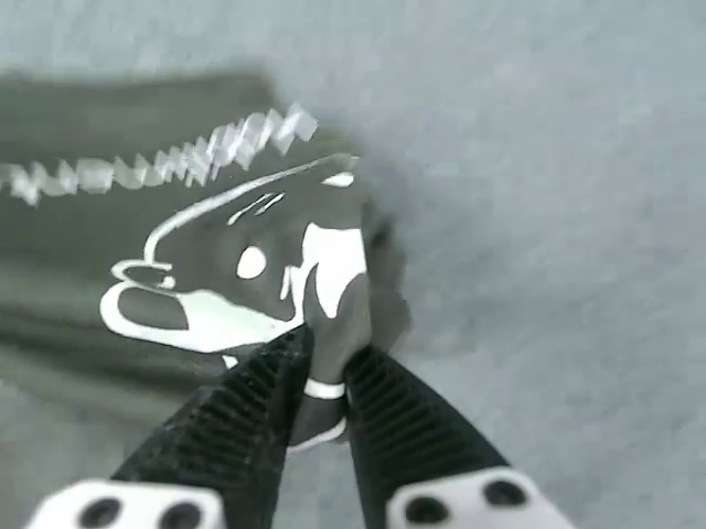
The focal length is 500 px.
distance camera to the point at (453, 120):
25.8cm
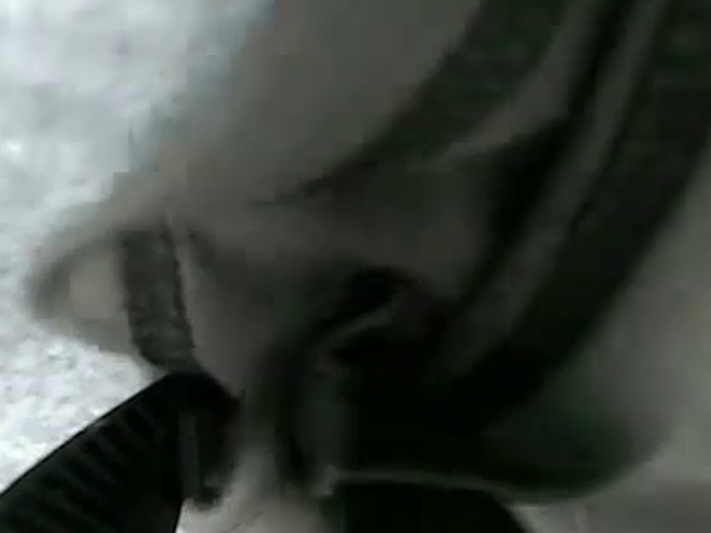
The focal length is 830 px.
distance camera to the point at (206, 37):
8.2cm
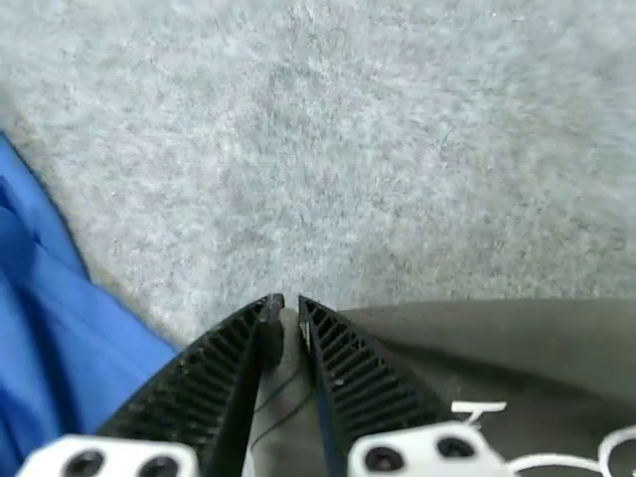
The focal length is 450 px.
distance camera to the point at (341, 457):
7.9cm
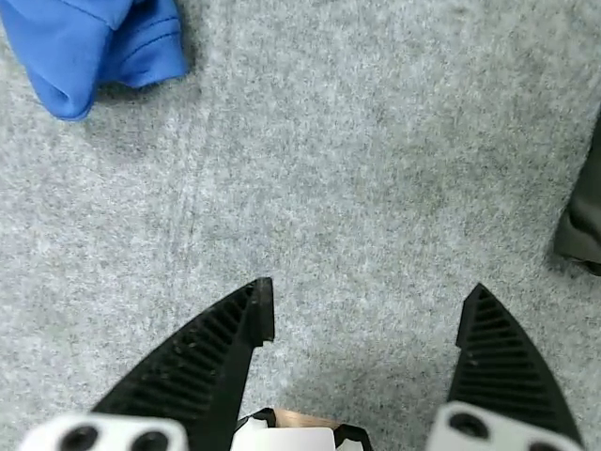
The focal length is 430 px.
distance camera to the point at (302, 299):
24.4cm
